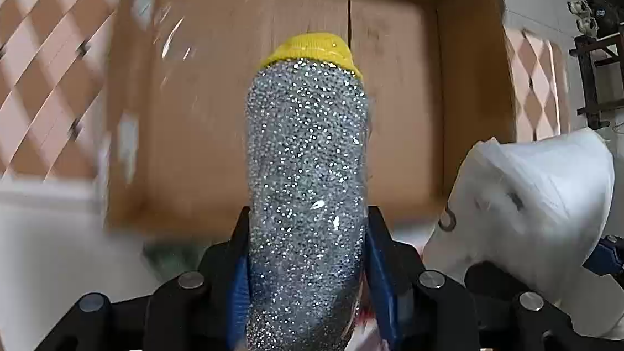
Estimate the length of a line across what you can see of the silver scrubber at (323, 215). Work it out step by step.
Actual span ≈ 3.5 cm
Edge pixels: (250, 215), (366, 216)
Span in pixels = √((366 - 250)² + (216 - 215)²) = 116 px
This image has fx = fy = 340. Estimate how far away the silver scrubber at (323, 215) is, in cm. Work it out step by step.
Distance = focal length · actual span / span in pixels = 340 · 3.5 / 116 = 10.3 cm
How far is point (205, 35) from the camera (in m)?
0.322
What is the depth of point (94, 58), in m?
0.295
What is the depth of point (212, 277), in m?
0.078
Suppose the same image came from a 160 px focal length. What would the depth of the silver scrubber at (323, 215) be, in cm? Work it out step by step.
Distance = focal length · actual span / span in pixels = 160 · 3.5 / 116 = 4.8 cm
